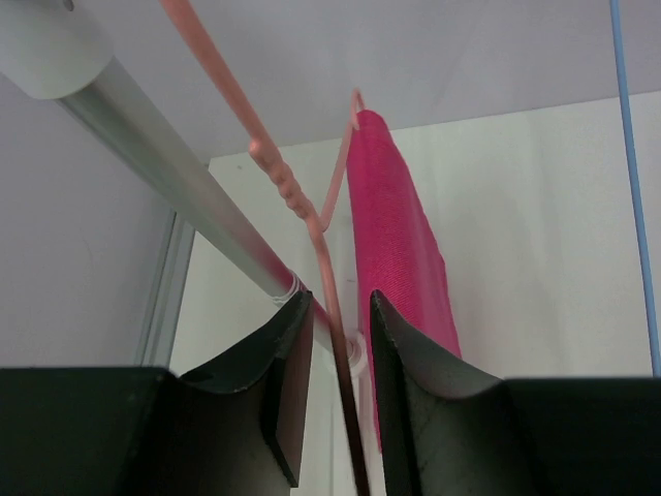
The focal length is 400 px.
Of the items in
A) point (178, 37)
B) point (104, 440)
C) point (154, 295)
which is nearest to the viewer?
point (104, 440)

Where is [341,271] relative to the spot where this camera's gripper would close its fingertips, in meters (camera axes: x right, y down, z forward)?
(0.006, 0.010, 0.367)

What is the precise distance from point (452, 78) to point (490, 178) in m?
0.14

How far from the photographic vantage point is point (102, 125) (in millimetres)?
112

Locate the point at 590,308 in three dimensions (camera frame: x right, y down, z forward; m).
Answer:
(0.277, 0.065, 0.434)

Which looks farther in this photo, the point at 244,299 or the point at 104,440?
the point at 244,299

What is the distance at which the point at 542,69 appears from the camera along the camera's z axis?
0.50m

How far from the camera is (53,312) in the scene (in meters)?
0.48

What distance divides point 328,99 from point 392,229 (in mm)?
363

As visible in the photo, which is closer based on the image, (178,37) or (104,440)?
(104,440)

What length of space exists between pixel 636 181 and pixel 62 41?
56.2cm

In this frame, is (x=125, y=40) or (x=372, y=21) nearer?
(x=372, y=21)

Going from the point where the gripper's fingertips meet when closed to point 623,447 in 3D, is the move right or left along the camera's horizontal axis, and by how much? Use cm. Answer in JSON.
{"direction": "right", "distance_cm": 2.0}

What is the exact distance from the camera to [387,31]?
1.509 feet

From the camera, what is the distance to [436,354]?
87 millimetres

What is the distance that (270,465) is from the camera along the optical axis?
69mm

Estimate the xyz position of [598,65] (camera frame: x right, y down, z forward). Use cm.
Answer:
(32.2, -22.4, 48.8)

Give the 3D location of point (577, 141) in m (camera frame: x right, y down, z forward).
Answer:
(0.315, -0.140, 0.520)

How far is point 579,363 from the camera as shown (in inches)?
16.35

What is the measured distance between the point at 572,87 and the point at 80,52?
58.6 centimetres

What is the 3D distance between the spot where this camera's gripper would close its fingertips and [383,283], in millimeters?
88

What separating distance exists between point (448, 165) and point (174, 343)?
0.46 meters

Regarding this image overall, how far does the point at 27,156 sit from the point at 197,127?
22.5cm

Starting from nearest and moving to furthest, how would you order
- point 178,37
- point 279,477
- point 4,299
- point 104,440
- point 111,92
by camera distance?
point 104,440
point 279,477
point 111,92
point 4,299
point 178,37

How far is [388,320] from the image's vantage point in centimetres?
11.0

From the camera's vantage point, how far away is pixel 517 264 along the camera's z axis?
47.5 cm

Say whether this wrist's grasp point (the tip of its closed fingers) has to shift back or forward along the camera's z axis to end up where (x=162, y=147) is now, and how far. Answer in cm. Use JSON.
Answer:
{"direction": "back", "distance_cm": 2.0}
